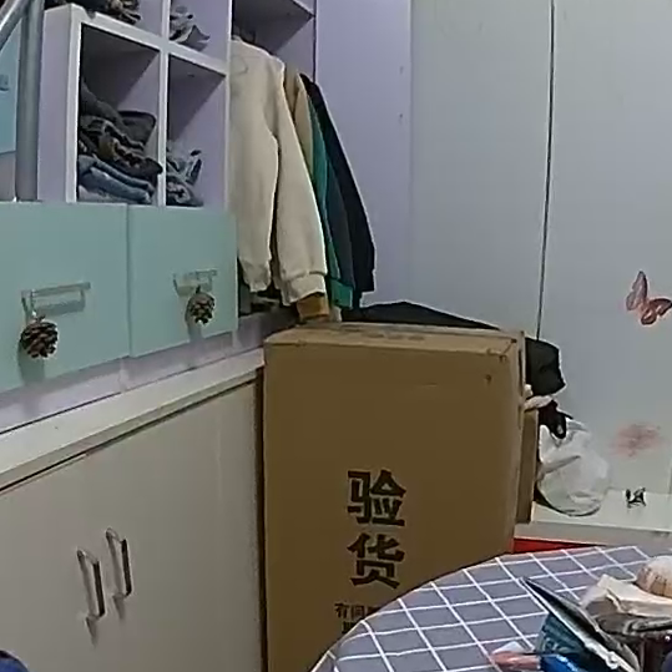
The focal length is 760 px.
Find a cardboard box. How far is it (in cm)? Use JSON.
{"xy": [388, 433], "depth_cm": 131.6}
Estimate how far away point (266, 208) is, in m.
1.438
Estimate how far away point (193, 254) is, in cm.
129.1
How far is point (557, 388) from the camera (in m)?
1.800
